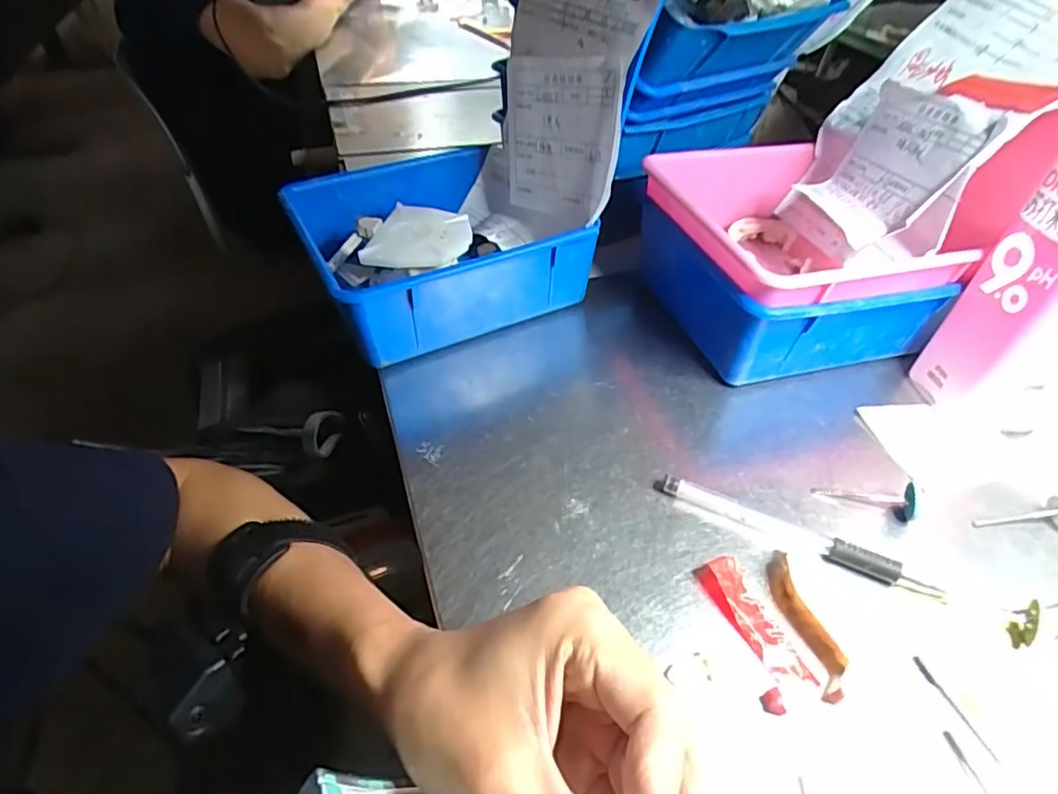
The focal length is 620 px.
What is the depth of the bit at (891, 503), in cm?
31.5
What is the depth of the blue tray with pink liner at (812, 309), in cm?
40.6
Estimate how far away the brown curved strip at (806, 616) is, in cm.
27.3
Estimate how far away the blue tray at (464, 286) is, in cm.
42.9
